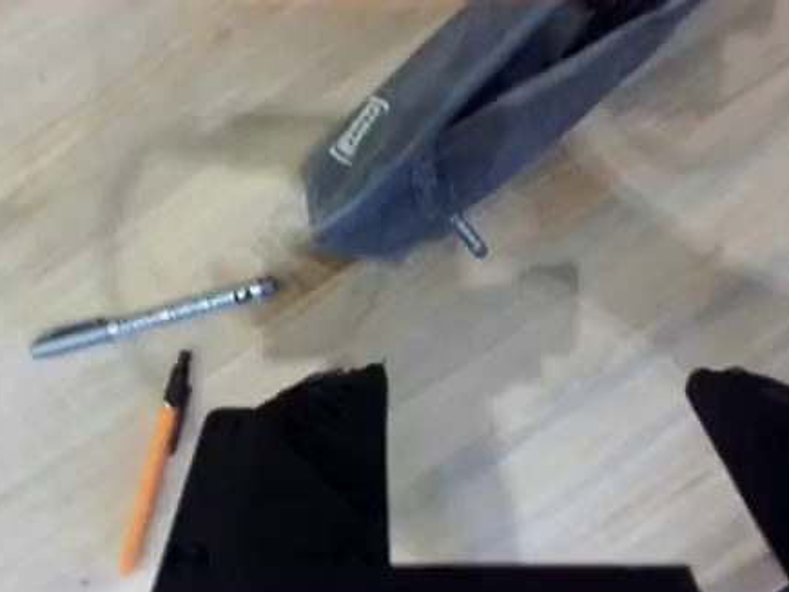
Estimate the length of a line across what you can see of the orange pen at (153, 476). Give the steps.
Actual span ≈ 14.3 cm
Edge pixels: (124, 575), (190, 354)
Span in the image = √((190 − 124)² + (575 − 354)²) = 231 px
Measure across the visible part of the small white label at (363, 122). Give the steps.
Actual span ≈ 3.8 cm
Edge pixels: (337, 160), (380, 99)
Span in the image = √((380 − 337)² + (160 − 99)²) = 75 px
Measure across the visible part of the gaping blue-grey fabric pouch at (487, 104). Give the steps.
Actual span ≈ 8.6 cm
Edge pixels: (420, 46), (541, 151)
Span in the image = √((541 − 420)² + (151 − 46)²) = 160 px
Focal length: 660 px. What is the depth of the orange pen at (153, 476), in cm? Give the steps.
Depth = focal length × actual span / span in the image = 660 × 14.3 / 231 = 40.9 cm
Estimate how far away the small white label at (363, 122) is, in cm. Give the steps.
Depth = focal length × actual span / span in the image = 660 × 3.8 / 75 = 33.4 cm
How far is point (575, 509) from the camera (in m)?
0.44
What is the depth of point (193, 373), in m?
0.40
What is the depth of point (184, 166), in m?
0.38
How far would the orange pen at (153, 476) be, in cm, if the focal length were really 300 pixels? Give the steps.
Depth = focal length × actual span / span in the image = 300 × 14.3 / 231 = 18.6 cm
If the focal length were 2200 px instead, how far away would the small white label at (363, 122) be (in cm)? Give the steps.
Depth = focal length × actual span / span in the image = 2200 × 3.8 / 75 = 111.5 cm
